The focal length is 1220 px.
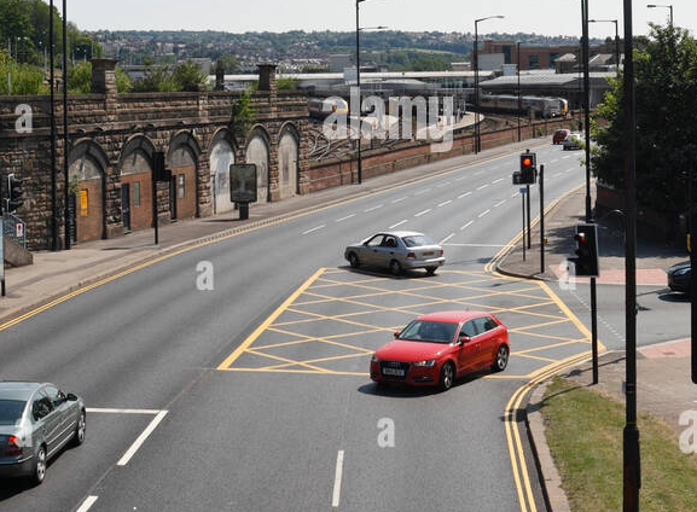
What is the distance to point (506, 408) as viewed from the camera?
2545 centimetres

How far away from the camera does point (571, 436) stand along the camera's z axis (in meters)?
22.5

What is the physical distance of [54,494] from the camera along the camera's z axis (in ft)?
65.0

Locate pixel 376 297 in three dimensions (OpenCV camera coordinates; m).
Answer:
(0.90, 1.32, 39.07)

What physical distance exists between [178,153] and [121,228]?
600 centimetres

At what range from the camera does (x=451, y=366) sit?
2747 centimetres

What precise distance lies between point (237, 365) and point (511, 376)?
256 inches

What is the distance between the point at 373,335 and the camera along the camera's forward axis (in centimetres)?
3324

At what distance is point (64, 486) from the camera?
2025cm

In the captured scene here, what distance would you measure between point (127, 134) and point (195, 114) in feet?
20.9

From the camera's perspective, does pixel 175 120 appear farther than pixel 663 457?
Yes

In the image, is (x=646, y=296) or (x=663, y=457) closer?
(x=663, y=457)

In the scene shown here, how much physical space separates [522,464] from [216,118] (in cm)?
4086

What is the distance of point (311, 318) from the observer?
35.4 metres

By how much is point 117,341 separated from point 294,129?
38.4m

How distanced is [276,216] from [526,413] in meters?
35.5

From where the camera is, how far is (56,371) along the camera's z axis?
28.1 meters

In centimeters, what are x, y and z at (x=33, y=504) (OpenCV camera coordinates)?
(-489, 384, 1937)

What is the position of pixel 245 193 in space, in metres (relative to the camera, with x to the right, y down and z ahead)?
(-4.89, -2.99, 58.24)

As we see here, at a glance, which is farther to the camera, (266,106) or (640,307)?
(266,106)

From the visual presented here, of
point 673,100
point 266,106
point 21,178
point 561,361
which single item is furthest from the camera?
point 266,106

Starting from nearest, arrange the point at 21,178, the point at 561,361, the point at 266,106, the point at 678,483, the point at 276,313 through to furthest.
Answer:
1. the point at 678,483
2. the point at 561,361
3. the point at 276,313
4. the point at 21,178
5. the point at 266,106

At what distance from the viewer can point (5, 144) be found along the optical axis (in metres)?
45.3
